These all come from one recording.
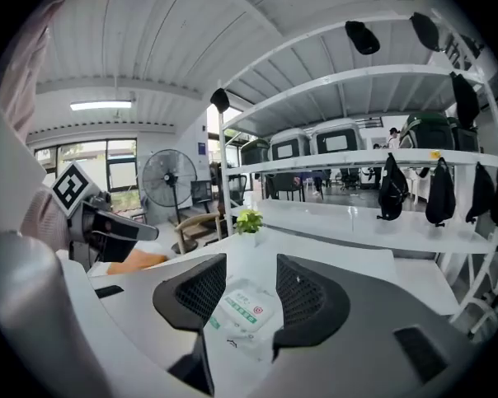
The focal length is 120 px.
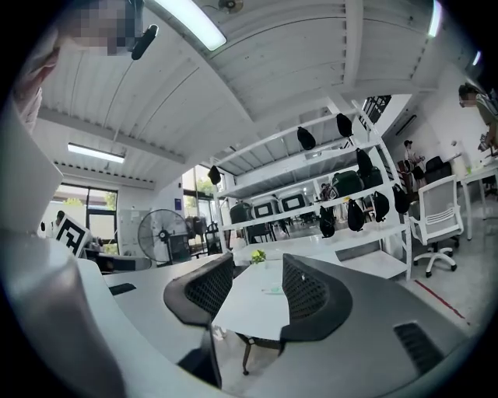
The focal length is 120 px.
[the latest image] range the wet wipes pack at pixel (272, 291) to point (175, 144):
297.1 cm
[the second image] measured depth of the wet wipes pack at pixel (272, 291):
46.0 cm
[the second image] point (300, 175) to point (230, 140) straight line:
162.8 cm
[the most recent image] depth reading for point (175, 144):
216.2 cm
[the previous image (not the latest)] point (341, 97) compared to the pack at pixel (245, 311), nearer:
The pack at pixel (245, 311)
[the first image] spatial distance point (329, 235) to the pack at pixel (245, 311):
57.7 cm
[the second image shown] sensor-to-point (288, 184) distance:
169.4 cm
